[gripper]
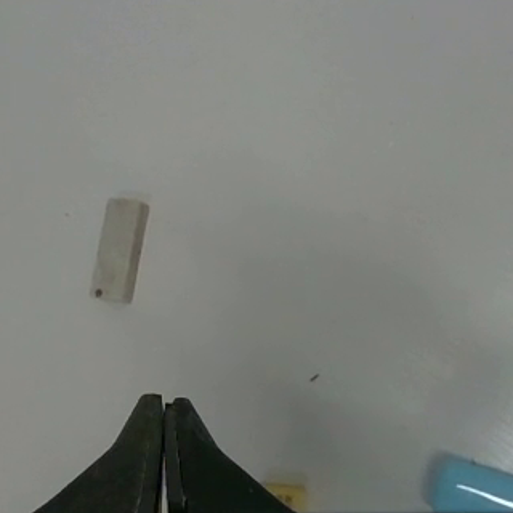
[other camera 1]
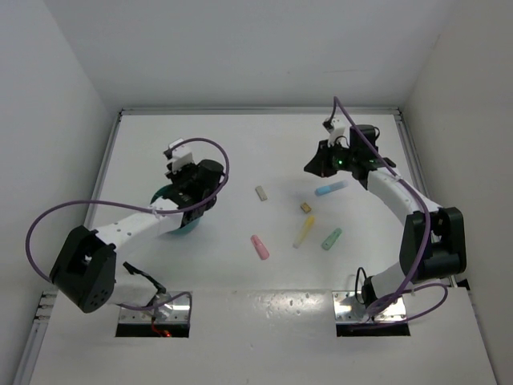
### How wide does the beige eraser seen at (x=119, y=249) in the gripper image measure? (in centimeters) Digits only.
2.3

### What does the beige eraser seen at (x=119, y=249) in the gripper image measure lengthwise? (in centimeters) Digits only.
5.6

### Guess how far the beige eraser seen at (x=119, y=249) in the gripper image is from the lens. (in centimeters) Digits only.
33.3

